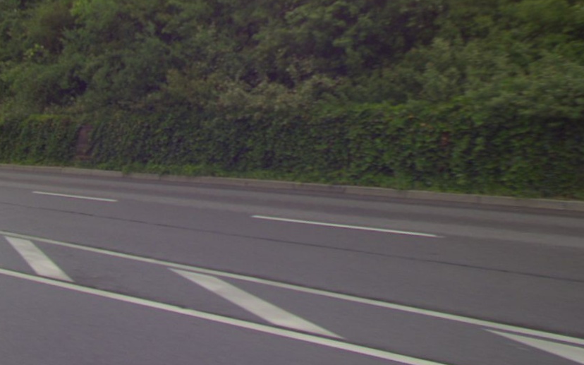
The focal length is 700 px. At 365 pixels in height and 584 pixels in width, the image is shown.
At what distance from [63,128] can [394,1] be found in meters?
10.1

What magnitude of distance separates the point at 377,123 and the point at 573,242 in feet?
18.6

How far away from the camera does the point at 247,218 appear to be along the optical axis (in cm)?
1077

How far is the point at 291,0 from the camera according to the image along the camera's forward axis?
17.2 m

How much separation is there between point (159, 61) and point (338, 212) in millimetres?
9392

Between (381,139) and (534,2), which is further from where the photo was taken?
(381,139)

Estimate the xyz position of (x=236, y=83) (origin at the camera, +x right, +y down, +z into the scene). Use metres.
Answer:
(-1.29, -2.21, 16.18)

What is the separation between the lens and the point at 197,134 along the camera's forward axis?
55.1 ft

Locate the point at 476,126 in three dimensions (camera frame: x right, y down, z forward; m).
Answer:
(3.14, -0.97, 12.71)

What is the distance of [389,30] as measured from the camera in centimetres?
1509

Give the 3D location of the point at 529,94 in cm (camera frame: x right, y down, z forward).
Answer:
(379, -142, 1200)

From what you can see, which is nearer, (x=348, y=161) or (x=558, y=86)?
(x=558, y=86)

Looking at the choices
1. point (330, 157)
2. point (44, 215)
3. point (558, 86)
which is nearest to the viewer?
point (44, 215)

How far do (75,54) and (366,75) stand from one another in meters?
11.0

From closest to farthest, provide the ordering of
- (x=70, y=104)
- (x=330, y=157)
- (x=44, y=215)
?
(x=44, y=215) < (x=330, y=157) < (x=70, y=104)

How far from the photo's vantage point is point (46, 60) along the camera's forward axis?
999 inches

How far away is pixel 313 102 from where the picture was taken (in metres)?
15.2

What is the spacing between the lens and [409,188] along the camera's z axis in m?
13.1

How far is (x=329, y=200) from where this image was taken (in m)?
12.9

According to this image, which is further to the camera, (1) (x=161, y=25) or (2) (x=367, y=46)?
(1) (x=161, y=25)

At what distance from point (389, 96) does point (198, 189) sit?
4.41 m

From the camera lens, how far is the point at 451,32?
14091 mm

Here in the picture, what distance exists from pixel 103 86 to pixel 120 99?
60 centimetres
